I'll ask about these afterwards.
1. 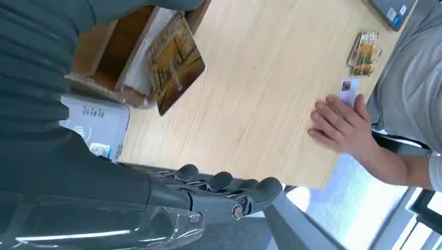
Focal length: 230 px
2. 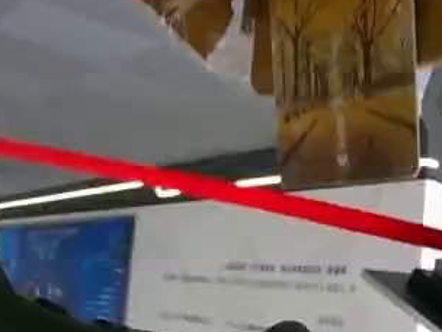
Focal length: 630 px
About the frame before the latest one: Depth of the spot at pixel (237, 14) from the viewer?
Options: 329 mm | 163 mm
329 mm
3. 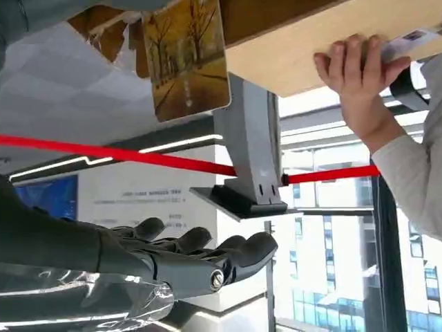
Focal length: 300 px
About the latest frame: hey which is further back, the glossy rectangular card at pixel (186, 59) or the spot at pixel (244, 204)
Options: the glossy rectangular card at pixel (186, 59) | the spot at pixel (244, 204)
the spot at pixel (244, 204)
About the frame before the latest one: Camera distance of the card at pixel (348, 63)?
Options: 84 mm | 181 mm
181 mm
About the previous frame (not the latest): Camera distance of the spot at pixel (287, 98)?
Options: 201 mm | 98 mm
201 mm
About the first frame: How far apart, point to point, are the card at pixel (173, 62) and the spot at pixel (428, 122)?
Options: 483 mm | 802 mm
802 mm
